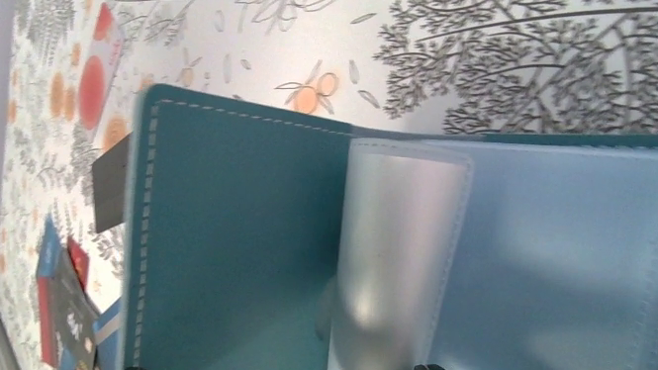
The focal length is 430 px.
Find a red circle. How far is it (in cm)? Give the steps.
Position in the image: (92, 84)
Opposite edges: (89, 129), (93, 57)
Size in the image = √((93 − 89)² + (129 − 57)²) = 72 px
Physical size ≈ 5.3 cm
Depth = focal length × physical size ÷ size in the image = 430 × 5.3 ÷ 72 = 31.7 cm
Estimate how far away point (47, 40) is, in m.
0.400
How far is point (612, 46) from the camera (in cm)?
9.1
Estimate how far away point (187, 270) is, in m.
0.095
